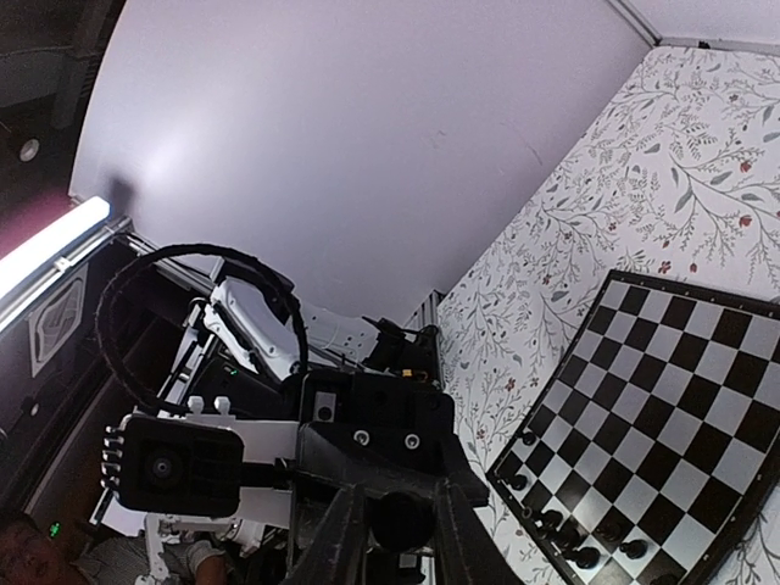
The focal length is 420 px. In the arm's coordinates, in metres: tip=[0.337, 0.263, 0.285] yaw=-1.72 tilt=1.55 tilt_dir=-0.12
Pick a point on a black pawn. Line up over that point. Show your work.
Black pawn: at (635, 549)
Going straight down, the gripper lands at: (727, 574)
Error right in the image ~ -0.056 m
Error up in the image ~ 0.060 m
Image right, in the arm's axes = (cos(yaw), sin(yaw)) = (cos(-1.72), sin(-1.72)) = (-0.149, -0.989)
Image up, in the arm's axes = (-sin(yaw), cos(yaw)) = (0.989, -0.149)
Move = error right * image right + error up * image up = -0.056 * (-0.149, -0.989) + 0.060 * (0.989, -0.149) = (0.068, 0.046) m
Goal = tip + move = (0.337, 0.263) + (0.068, 0.046) = (0.405, 0.309) m
Length of the move = sqrt(0.068**2 + 0.046**2) = 0.082 m
Lined up before moving (within 0.02 m)? 0.082 >= 0.02, so no
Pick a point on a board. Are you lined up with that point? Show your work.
Board: at (646, 441)
Going straight down, the gripper lands at: (727, 574)
Error right in the image ~ -0.008 m
Error up in the image ~ 0.137 m
Image right, in the arm's axes = (cos(yaw), sin(yaw)) = (cos(-1.72), sin(-1.72)) = (-0.149, -0.989)
Image up, in the arm's axes = (-sin(yaw), cos(yaw)) = (0.989, -0.149)
Move = error right * image right + error up * image up = -0.008 * (-0.149, -0.989) + 0.137 * (0.989, -0.149) = (0.137, -0.013) m
Goal = tip + move = (0.337, 0.263) + (0.137, -0.013) = (0.474, 0.250) m
Length of the move = sqrt(0.137**2 + (-0.013)**2) = 0.138 m
Lined up (within 0.02 m)? 0.138 >= 0.02, so no
